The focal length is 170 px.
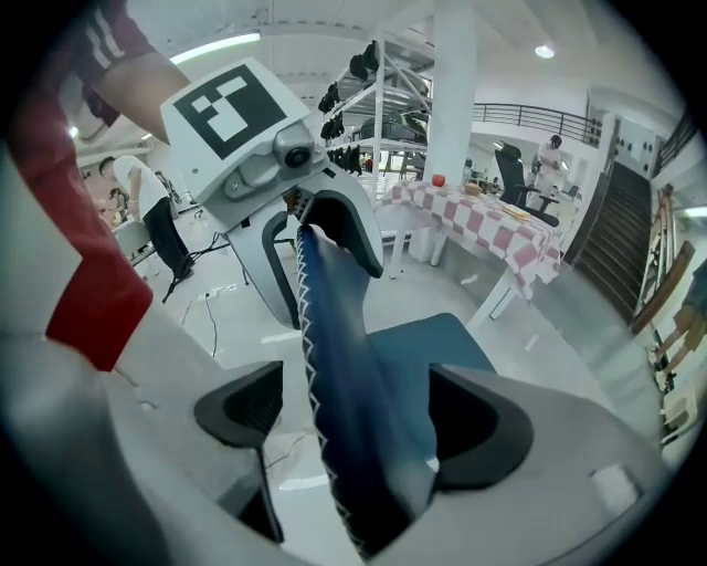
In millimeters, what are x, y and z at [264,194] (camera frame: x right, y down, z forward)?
(-68, -69, 111)

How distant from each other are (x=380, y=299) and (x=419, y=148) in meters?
1.323

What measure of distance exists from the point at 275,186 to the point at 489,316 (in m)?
1.521

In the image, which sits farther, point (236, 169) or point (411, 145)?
point (411, 145)

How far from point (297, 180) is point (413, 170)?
3950 millimetres

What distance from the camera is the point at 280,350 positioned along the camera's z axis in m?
0.896

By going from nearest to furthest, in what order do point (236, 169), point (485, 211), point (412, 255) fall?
point (236, 169), point (485, 211), point (412, 255)

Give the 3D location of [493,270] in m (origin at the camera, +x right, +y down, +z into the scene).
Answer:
(1.085, -0.099, 1.074)

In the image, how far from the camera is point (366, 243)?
0.138m

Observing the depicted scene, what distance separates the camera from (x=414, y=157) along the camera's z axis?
8.715ft

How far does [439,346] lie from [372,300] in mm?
756

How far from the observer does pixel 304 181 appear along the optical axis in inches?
4.76

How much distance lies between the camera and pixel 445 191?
72.6cm

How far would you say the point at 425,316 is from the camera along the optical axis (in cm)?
109.8

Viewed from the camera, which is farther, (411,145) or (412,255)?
(412,255)

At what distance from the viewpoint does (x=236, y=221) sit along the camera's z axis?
0.354 feet

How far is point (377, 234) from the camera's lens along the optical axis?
13.9 cm

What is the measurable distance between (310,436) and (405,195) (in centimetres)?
135.6

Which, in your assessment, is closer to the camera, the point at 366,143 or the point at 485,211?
the point at 485,211

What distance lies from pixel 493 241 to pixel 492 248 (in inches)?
1.06

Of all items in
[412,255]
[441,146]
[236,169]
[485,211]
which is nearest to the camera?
[236,169]

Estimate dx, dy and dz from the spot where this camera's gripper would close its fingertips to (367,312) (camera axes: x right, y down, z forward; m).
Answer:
(0.102, 0.147, 1.023)

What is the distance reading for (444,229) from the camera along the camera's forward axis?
4.400ft

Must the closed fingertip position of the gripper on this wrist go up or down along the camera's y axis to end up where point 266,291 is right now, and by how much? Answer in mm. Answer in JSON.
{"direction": "up", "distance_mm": 47}

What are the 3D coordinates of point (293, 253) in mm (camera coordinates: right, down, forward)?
(-636, -311, 1698)

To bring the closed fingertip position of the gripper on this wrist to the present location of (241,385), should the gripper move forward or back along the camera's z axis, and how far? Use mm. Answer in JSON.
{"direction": "back", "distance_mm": 66}

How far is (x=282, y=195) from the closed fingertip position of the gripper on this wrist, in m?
0.133
